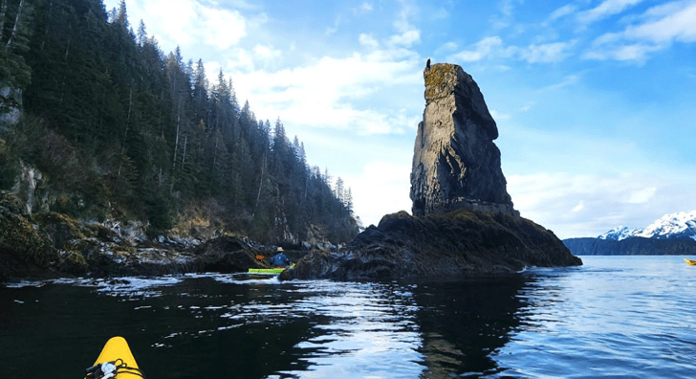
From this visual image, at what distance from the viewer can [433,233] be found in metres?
33.0

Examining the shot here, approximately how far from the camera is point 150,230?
40633 millimetres

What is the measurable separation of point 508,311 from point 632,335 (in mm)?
3585

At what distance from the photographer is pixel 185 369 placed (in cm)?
606

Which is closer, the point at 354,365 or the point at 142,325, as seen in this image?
the point at 354,365

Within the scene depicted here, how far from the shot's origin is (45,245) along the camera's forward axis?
1847 centimetres

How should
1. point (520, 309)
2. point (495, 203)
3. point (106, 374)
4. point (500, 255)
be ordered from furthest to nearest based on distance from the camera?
point (495, 203)
point (500, 255)
point (520, 309)
point (106, 374)

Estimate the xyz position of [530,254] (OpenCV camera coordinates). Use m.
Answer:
(17.48, 6.23, 40.12)

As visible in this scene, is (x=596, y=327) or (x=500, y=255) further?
(x=500, y=255)

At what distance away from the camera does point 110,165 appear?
38.9 metres

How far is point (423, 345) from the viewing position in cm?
801

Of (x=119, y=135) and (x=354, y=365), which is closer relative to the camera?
(x=354, y=365)

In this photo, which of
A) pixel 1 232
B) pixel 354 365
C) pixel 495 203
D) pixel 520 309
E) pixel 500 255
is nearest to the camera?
pixel 354 365

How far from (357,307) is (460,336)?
485 centimetres

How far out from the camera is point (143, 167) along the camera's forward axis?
43236mm

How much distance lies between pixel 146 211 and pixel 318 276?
24.8 m

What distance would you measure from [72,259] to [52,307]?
1228 cm

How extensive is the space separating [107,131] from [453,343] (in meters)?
43.6

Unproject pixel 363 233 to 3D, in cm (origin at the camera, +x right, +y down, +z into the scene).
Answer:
(109, 314, 2938)

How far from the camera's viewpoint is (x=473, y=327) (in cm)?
981

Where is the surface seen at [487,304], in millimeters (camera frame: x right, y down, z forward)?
(4586, 3825, 13719)

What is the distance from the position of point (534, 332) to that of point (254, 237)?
61757mm

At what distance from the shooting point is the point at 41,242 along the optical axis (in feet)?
59.5
